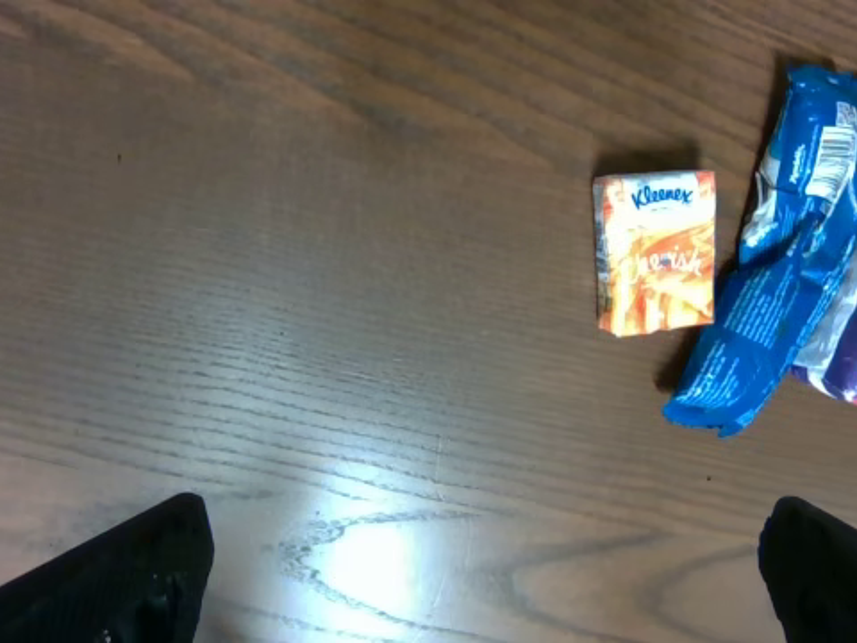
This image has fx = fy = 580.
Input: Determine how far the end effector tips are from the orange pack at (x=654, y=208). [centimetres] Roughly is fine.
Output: 20
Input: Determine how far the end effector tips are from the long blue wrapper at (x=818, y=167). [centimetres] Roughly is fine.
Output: 26
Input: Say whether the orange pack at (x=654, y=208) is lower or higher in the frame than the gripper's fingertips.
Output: higher
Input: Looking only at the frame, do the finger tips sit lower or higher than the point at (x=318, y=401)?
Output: lower
